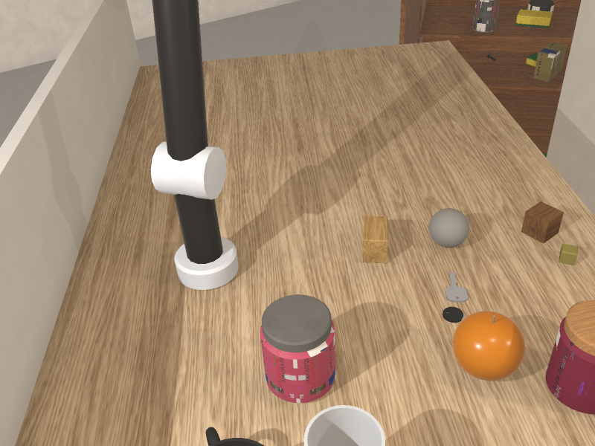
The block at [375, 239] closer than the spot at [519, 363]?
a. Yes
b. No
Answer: b
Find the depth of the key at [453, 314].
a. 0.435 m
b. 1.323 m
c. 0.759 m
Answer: c
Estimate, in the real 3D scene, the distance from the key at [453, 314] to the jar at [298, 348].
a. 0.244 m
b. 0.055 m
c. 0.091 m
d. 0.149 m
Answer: a
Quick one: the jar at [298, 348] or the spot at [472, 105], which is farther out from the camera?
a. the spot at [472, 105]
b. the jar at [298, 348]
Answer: a
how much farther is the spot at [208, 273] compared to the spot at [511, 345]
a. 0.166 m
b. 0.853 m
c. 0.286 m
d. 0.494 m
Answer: a
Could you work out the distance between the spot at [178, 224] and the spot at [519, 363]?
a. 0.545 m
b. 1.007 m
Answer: a
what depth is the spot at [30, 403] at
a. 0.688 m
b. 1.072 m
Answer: a
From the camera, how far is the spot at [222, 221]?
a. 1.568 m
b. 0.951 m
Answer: b
